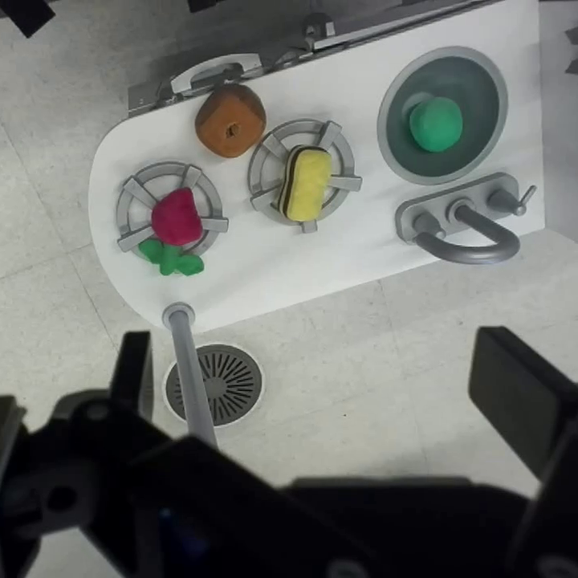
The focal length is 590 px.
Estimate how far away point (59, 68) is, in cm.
105.8
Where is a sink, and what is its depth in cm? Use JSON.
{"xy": [480, 105], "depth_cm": 72.1}
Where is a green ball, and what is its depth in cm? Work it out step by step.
Pixel: (435, 124)
Edges: (435, 97), (435, 152)
Span in the image = 152 − 97 = 55 px
True span ≈ 6.5 cm
Distance from the camera = focal length × true span / span in the image = 590 × 6.5 / 55 = 69.7 cm
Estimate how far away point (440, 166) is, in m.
0.747
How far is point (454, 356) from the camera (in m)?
1.429
